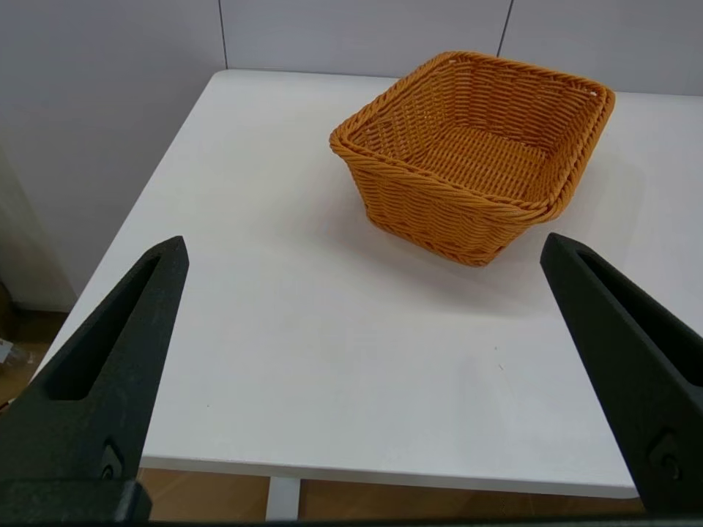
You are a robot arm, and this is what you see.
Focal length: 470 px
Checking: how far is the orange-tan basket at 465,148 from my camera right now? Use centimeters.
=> 54.8cm
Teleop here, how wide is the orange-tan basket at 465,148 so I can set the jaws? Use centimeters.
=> 19.7cm
